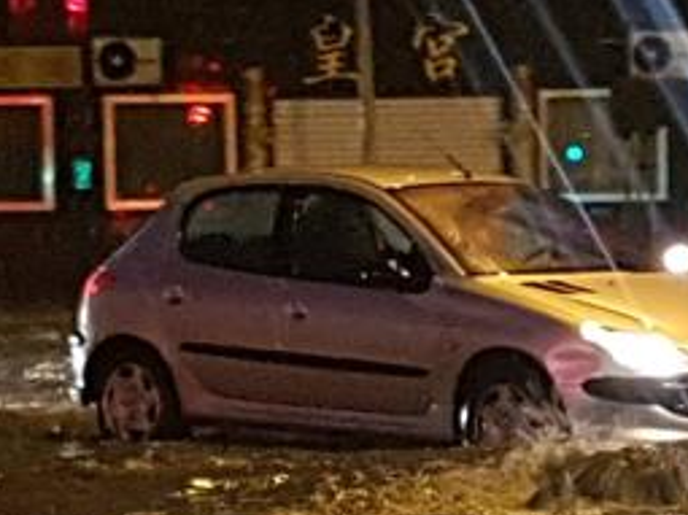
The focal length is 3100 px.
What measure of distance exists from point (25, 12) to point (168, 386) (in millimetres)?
21421

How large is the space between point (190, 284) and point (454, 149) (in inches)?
851

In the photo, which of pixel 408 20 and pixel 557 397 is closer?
pixel 557 397

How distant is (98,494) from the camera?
1429 centimetres

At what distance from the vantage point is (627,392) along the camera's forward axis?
14.1m

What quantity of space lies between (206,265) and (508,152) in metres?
21.6

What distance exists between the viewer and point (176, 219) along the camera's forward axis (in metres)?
16.3

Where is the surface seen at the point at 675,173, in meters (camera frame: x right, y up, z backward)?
(4.01, 1.01, -37.43)

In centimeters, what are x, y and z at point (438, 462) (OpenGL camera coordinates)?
(44, -95, -1438)

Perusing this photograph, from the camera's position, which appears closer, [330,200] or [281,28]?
[330,200]

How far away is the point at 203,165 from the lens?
3750 centimetres

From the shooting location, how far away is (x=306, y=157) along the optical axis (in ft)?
122

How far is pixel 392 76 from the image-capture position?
3736 centimetres

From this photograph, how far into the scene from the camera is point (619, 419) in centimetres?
1410

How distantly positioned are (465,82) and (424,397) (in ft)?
74.6

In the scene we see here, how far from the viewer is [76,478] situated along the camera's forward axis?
1499 centimetres

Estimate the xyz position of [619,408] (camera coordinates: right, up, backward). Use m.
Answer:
(1.25, -0.69, -14.11)

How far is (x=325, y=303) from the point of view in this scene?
15.2m

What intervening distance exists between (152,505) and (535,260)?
8.53ft

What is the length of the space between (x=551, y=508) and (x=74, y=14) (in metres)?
24.6

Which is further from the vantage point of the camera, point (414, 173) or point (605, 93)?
point (605, 93)
